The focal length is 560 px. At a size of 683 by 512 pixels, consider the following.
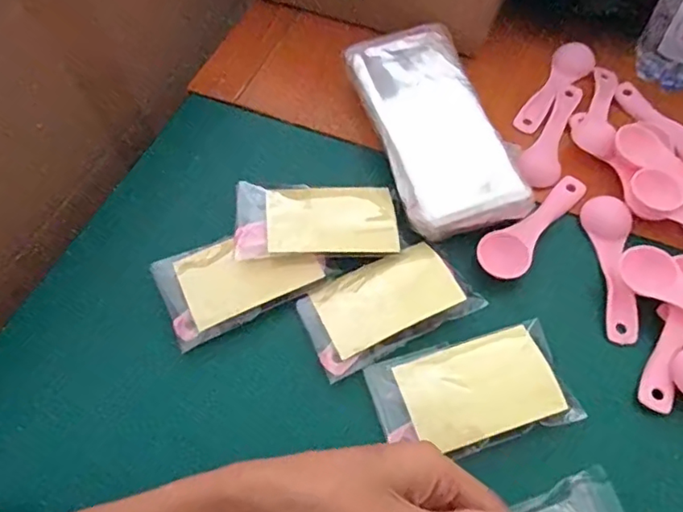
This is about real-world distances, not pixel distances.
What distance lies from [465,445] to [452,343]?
6.4 centimetres

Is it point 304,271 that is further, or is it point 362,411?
point 304,271

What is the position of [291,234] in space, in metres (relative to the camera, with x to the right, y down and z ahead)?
(-0.034, -0.014, 0.379)

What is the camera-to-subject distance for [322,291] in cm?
38.6

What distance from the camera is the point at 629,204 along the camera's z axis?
407 millimetres

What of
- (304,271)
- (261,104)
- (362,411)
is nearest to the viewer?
(362,411)

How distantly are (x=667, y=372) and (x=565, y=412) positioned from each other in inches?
2.96

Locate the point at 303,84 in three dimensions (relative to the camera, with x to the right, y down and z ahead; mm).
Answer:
(-34, -151, 491)

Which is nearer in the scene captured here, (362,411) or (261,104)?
(362,411)

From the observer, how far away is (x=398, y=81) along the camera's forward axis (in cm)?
43.9

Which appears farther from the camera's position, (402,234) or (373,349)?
(402,234)

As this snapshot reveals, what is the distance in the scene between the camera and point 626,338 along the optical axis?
1.214 ft

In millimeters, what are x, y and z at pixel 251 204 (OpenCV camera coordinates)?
(-65, -38, 407)

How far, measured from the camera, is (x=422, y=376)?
0.351 metres

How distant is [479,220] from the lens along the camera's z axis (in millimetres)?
386

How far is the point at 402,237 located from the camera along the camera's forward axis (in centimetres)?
40.3

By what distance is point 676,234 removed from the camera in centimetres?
41.3

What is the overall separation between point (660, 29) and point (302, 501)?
440 millimetres

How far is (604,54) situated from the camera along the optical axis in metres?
0.496

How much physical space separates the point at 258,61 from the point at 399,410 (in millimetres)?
335

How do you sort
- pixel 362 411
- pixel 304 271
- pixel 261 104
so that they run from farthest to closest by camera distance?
pixel 261 104 > pixel 304 271 > pixel 362 411

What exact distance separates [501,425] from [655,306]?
139 millimetres

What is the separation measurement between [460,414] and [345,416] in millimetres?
69
